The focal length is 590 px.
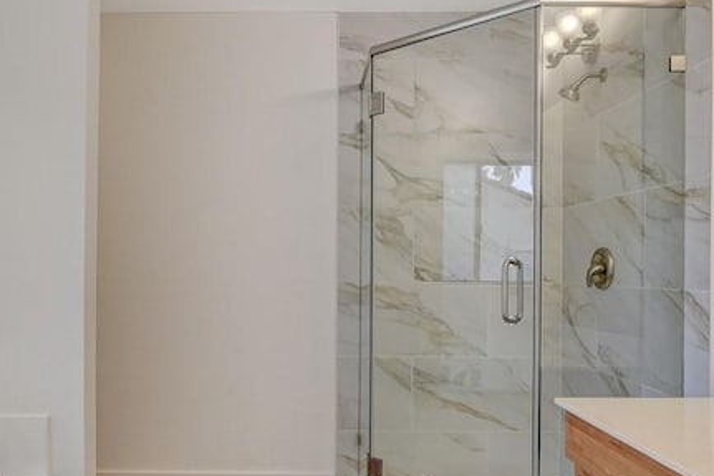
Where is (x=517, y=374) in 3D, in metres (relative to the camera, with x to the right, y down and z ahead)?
(0.69, 0.60, 2.62)

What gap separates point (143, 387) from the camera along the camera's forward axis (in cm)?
281

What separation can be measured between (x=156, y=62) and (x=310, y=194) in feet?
3.32

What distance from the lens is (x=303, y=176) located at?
9.57ft

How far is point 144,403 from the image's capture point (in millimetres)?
2806

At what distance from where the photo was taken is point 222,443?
283 cm

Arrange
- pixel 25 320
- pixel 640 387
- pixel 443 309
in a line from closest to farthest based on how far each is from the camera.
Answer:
pixel 25 320
pixel 640 387
pixel 443 309

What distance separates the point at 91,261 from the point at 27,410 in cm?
54

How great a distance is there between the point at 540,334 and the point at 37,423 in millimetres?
1901

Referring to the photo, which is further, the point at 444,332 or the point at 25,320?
the point at 444,332

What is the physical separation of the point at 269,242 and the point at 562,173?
135 cm

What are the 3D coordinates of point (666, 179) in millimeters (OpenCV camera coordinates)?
(1056, -195, 2144)

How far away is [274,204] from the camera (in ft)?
9.50

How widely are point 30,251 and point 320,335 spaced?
1426mm

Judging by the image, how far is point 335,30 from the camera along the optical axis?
2.96 metres

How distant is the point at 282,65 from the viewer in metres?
2.93

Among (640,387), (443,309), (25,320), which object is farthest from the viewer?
(443,309)

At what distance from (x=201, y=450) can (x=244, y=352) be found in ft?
1.75

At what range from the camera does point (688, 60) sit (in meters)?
2.07

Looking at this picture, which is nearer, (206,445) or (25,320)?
(25,320)

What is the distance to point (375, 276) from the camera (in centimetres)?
281

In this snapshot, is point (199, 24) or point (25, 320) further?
point (199, 24)

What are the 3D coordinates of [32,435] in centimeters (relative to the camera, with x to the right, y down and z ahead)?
(-108, 66, 184)
